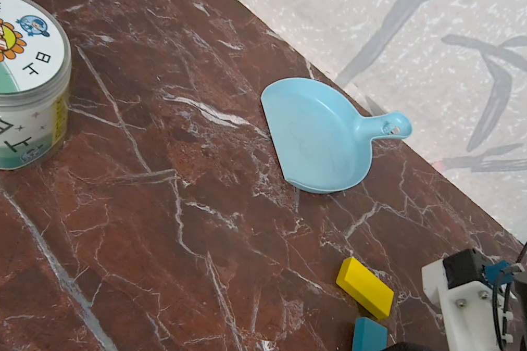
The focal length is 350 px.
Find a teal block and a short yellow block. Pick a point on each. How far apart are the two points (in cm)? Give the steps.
Teal block: at (377, 337), depth ≈ 34.2 cm
Short yellow block: at (369, 291), depth ≈ 36.4 cm
Gap across the image ≈ 3.6 cm
Depth gap = 36.4 − 34.2 = 2.2 cm
Total distance = √(gap across the image² + depth gap²) = √(3.6² + 2.2²) = 4.2 cm
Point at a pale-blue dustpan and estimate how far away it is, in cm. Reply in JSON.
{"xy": [321, 133], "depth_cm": 44.6}
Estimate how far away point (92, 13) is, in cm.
36.8
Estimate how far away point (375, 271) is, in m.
0.399
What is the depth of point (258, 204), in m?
0.363
